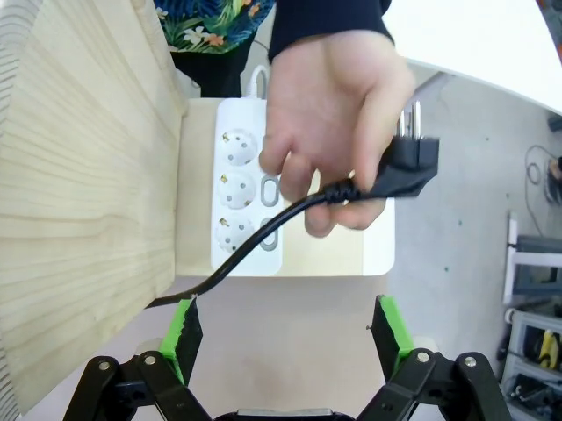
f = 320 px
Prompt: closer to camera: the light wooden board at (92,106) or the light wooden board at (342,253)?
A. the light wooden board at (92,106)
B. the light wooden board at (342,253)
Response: A

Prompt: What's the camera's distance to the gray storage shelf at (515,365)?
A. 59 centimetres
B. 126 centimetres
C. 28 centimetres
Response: B

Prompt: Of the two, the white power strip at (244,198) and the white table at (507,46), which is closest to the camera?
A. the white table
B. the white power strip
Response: B

